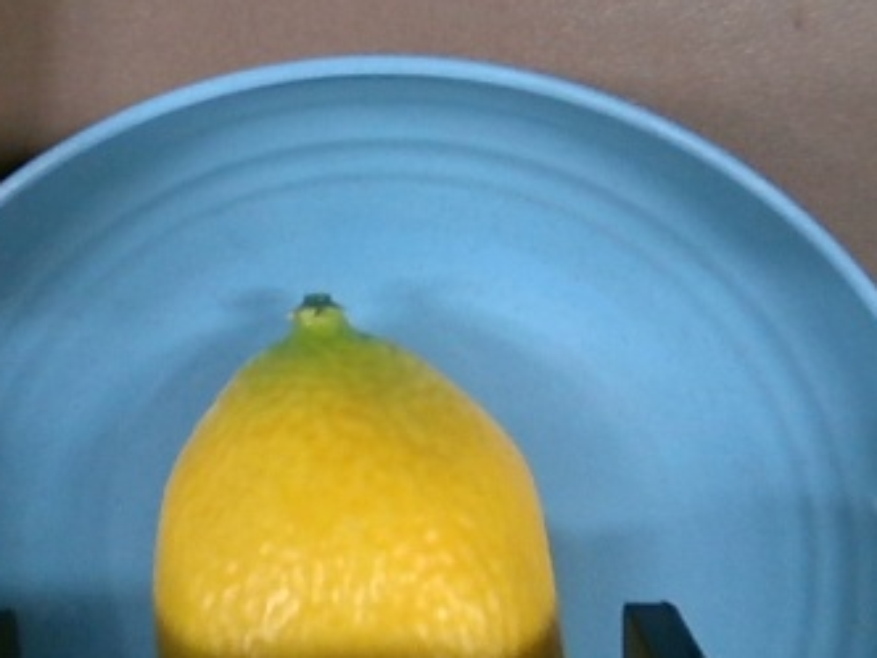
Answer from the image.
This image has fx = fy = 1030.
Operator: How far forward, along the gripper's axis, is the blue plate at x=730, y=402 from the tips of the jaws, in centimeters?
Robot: It's 1.4 cm.
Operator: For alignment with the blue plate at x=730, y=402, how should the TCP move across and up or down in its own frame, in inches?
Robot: It's 2.7 in right and 1.2 in up in the gripper's frame.
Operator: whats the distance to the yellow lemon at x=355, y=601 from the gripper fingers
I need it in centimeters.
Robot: Looks like 3.9 cm.
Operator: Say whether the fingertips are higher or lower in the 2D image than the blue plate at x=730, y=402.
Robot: In the 2D image, the fingertips appear lower than the blue plate at x=730, y=402.
